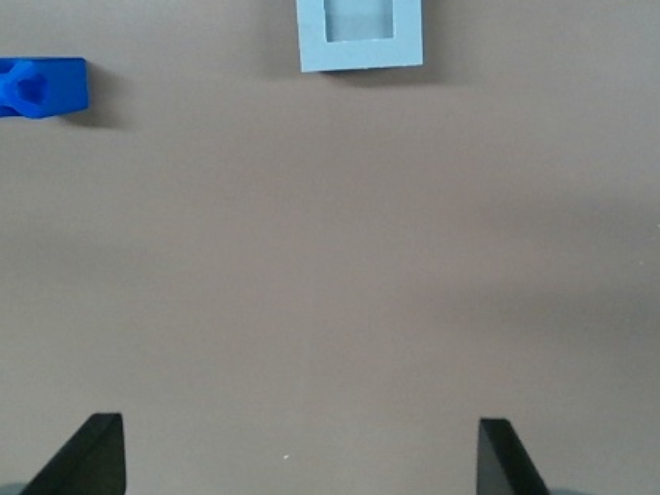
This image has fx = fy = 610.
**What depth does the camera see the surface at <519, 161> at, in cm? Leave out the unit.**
52.7

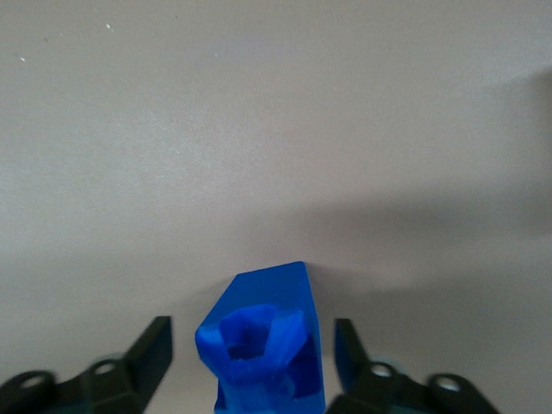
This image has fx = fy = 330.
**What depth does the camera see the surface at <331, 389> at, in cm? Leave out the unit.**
21.3

